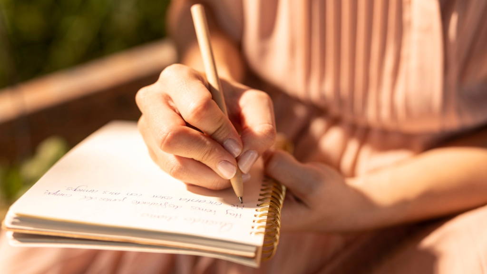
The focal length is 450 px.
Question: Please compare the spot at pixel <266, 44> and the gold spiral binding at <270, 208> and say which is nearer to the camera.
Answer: the gold spiral binding at <270, 208>

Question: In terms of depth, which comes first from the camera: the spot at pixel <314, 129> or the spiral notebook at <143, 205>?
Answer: the spiral notebook at <143, 205>

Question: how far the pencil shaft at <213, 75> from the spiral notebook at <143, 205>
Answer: 0.090 m

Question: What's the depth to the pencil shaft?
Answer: 0.284 m

